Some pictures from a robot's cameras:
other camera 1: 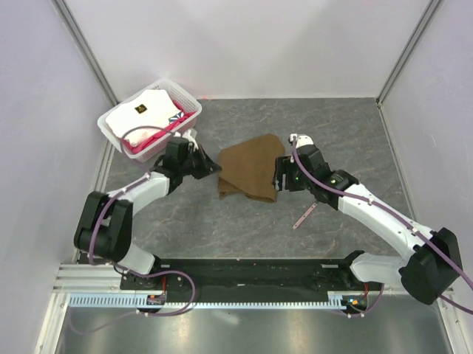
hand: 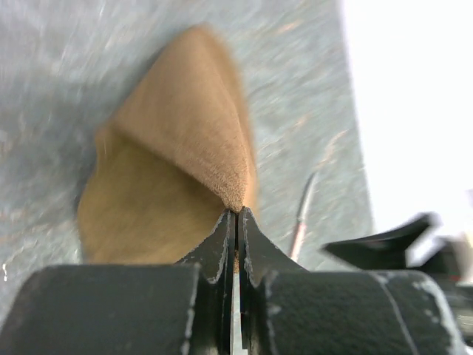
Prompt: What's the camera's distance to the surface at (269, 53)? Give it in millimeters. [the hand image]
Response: 500 mm

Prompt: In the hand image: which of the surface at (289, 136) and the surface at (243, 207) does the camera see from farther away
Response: The surface at (289, 136)

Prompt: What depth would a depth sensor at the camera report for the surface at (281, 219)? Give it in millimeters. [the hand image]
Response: 487 mm

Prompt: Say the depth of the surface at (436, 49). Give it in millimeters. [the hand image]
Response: 631 mm

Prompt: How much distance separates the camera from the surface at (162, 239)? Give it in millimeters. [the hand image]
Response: 292 mm

